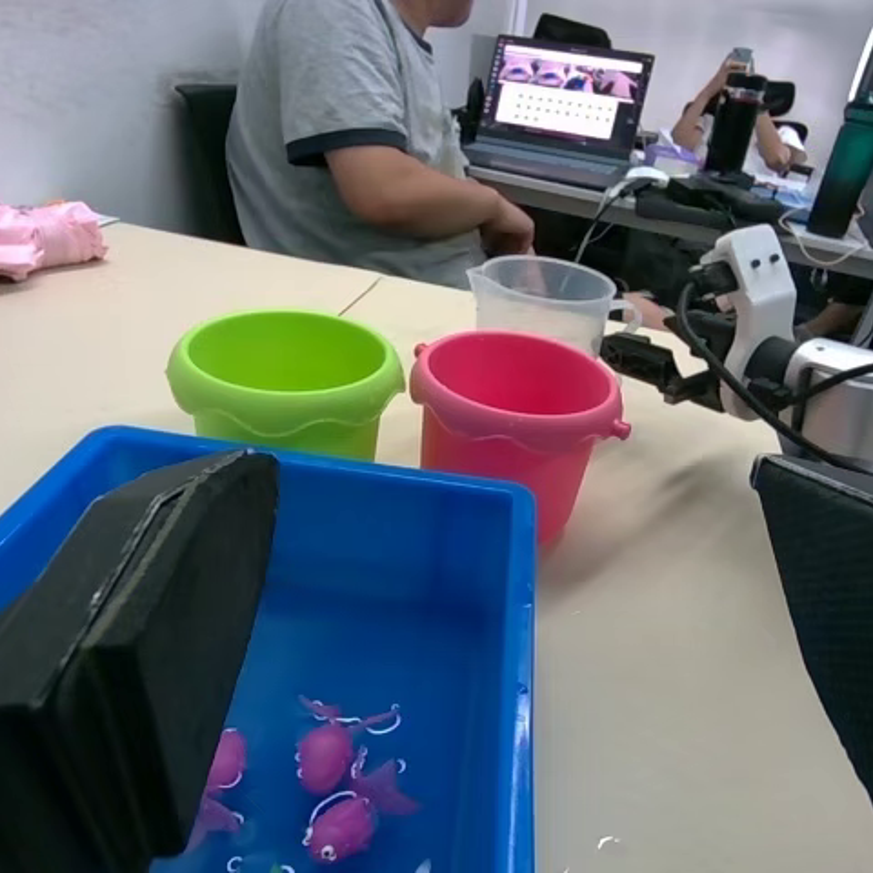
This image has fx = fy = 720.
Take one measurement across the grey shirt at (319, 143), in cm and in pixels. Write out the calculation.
Actual size ≈ 32.9 cm
Endpoints: (228, 143), (457, 143)
Size in the image = 457 - 228 = 229 px
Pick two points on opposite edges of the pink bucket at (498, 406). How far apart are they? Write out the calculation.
Actual size ≈ 10.6 cm
Endpoints: (416, 354), (586, 462)
Size in the image = √((586 - 416)² + (462 - 354)²) = 201 px
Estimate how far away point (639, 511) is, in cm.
41.8
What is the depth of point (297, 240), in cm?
99.4
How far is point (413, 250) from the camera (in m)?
1.007
